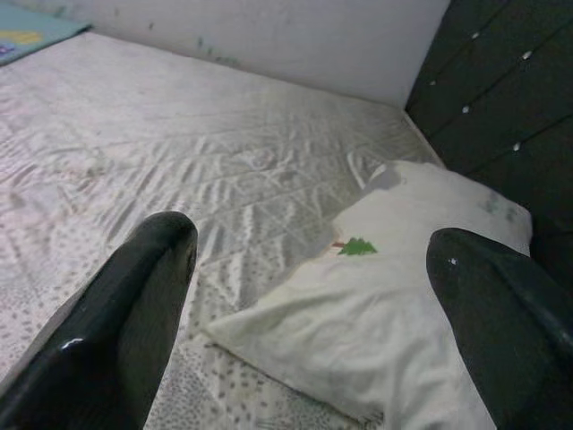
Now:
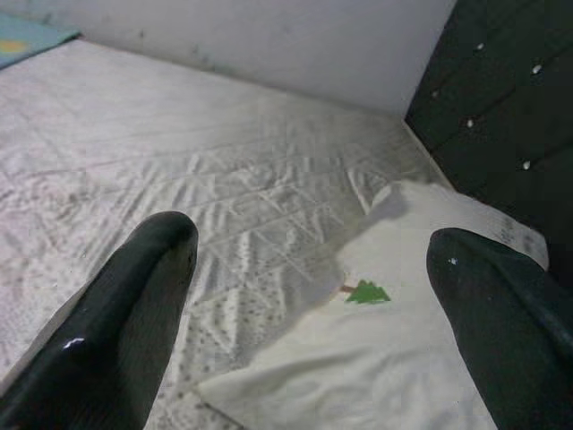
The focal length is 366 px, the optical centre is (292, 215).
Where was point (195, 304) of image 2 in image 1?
[202, 264]
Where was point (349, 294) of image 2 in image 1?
[341, 248]
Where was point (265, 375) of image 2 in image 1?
[265, 314]
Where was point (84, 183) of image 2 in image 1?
[100, 160]
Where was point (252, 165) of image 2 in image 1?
[255, 148]
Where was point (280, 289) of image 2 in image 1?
[281, 255]
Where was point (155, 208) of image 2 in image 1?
[166, 183]
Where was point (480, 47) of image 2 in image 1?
[475, 36]
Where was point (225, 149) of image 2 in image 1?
[230, 133]
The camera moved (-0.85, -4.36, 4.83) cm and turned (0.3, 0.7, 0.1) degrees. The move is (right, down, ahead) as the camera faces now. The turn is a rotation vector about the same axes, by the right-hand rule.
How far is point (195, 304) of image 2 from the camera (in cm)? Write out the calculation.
Same point in image 1: (202, 264)
Lens distortion: small
Corrected for the turn = (202, 264) rotated by (-0.3, -0.7, -0.1) degrees = (197, 266)
Parallax in y = 266 - 304 = -38 px
Pixels from centre = 266 - 215 = 51 px
Depth = (focal length · move down - pixels from centre · move ahead) / parallax = (366 · (-4.36) - 51 · 4.83) / (-38) = (-1595.76 - 246.33) / (-38) = -1842.09 / (-38) = 48.5 cm
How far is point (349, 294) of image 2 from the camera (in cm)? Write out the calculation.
Same point in image 1: (341, 248)
Lens distortion: small
Corrected for the turn = (341, 248) rotated by (-0.3, -0.7, -0.1) degrees = (337, 250)
Parallax in y = 250 - 294 = -44 px
Pixels from centre = 250 - 215 = 35 px
Depth = (focal length · move down - pixels from centre · move ahead) / parallax = (366 · (-4.36) - 35 · 4.83) / (-44) = (-1595.76 - 169.05) / (-44) = -1764.81 / (-44) = 40.1 cm
